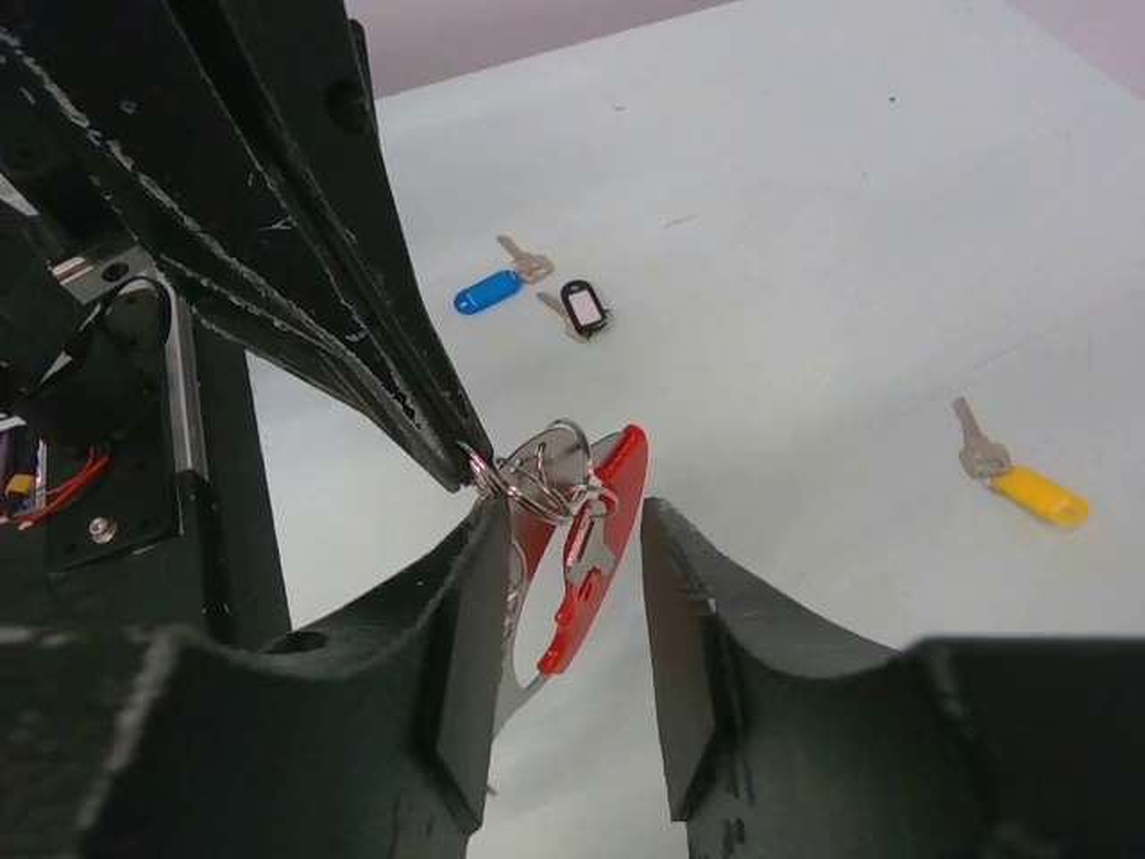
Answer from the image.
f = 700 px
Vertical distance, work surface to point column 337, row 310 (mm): 256
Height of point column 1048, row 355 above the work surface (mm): 0
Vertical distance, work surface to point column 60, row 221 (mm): 259
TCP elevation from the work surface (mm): 218
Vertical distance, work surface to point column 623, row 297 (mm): 0
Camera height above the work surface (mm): 355
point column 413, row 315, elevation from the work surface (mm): 248
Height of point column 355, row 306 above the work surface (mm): 254
